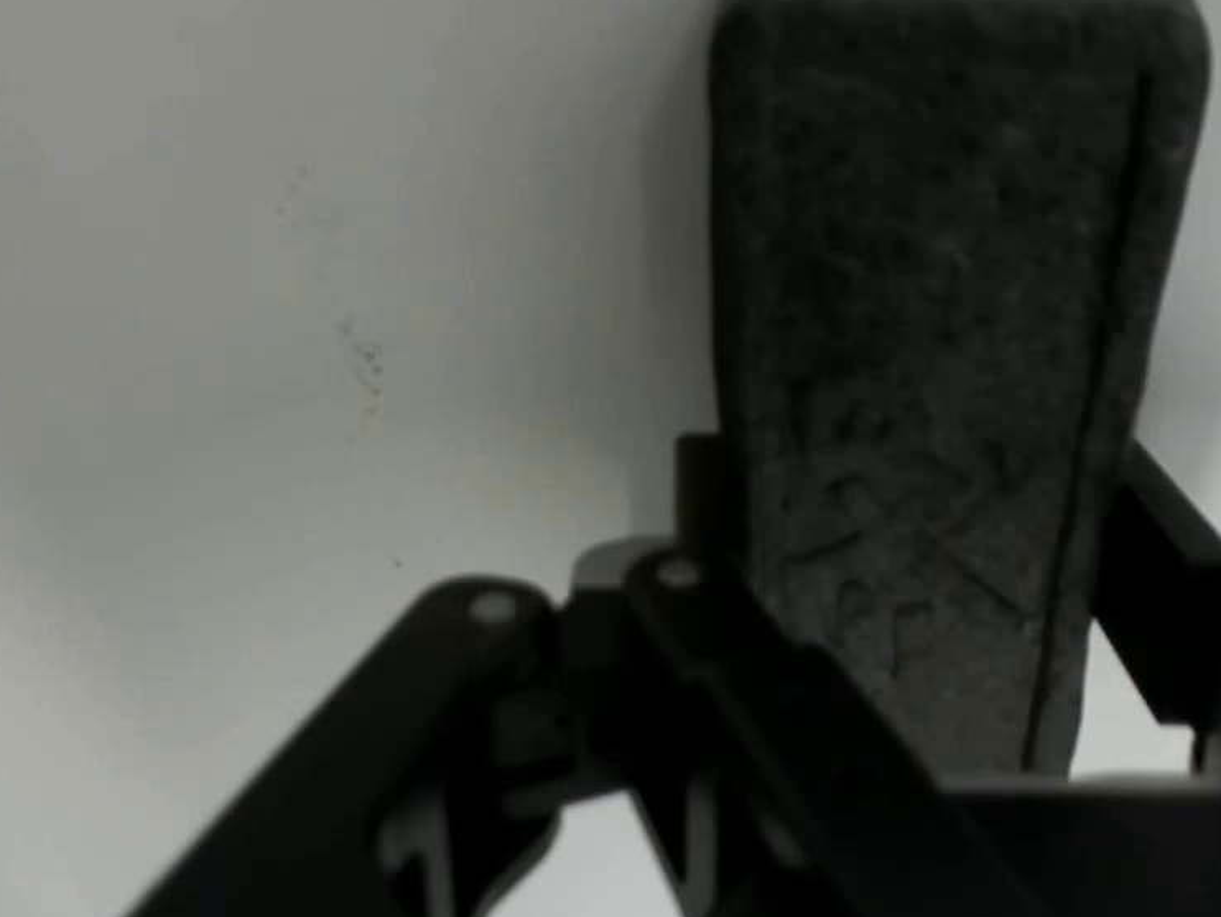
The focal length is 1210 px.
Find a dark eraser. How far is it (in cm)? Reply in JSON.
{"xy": [937, 239], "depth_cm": 12.9}
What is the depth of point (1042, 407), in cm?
13.8
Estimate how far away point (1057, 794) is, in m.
0.095
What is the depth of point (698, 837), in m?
0.105
